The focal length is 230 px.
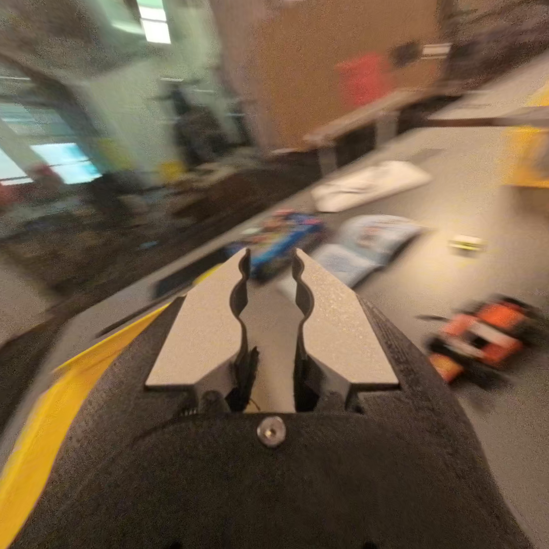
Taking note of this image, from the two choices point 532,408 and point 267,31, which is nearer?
point 532,408

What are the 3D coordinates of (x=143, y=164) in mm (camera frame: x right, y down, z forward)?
(-2532, -2133, 4468)

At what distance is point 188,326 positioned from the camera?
8.1cm

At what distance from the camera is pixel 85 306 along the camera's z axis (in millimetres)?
2454

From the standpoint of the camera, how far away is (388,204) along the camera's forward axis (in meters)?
0.497

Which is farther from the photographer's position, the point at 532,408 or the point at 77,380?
the point at 77,380

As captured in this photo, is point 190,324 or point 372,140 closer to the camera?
point 190,324

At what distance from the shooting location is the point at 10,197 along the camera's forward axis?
9.163 ft

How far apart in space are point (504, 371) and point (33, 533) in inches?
12.76

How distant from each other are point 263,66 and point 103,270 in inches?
138.30

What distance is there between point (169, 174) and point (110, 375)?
539.9 cm

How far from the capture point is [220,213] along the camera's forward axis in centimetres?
293.2

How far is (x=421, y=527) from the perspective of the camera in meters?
0.038

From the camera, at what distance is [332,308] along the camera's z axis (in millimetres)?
89

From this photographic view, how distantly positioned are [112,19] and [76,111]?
1476 millimetres

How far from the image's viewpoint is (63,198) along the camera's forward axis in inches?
140.74

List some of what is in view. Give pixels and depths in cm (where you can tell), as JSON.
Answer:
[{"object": "blue box", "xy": [282, 240], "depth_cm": 46.3}, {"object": "grey table", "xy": [445, 282], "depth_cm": 31.3}, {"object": "open booklet", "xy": [365, 246], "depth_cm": 39.6}, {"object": "yellow bin", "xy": [74, 401]}]

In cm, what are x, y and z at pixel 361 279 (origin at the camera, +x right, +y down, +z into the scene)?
(14.1, 0.9, 37.1)
